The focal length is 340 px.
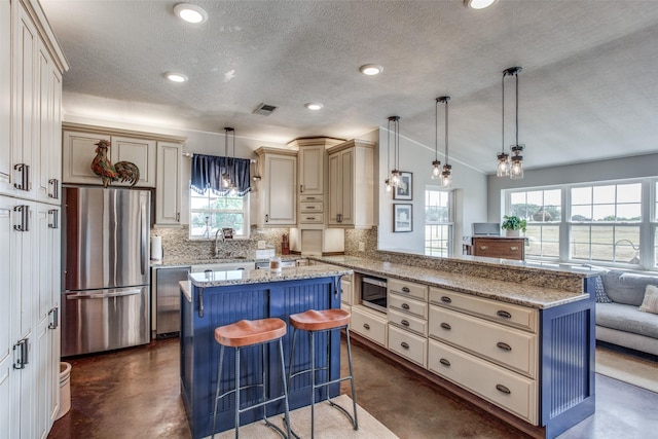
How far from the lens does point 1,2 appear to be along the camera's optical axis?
1.35 m

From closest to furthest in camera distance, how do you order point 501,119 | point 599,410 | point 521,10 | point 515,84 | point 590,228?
point 521,10 → point 599,410 → point 515,84 → point 501,119 → point 590,228

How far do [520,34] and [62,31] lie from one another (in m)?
3.02

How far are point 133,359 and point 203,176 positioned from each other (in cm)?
231

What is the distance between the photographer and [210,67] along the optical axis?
276cm

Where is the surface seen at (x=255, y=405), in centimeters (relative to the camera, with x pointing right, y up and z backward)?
(-47, -118, -218)

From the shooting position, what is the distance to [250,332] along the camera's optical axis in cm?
203

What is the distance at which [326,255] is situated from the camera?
4.96 meters

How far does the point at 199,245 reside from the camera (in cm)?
468

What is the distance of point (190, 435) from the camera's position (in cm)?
224

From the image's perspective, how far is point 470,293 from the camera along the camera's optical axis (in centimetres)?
258

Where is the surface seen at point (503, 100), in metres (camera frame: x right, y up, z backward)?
(1.69, 1.15, -3.32)

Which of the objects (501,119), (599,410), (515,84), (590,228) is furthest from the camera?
(590,228)

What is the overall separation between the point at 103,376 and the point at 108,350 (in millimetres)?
604

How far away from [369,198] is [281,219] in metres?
1.29

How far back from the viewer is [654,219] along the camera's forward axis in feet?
13.6

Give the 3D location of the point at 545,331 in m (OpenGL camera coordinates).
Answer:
(1.36, -0.70, -2.15)

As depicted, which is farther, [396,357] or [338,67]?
[396,357]

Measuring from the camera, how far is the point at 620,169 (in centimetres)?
430

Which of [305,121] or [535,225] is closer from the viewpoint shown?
[305,121]

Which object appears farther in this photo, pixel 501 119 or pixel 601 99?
pixel 501 119

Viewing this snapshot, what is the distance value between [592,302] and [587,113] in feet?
6.50

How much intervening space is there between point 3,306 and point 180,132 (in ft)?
11.6
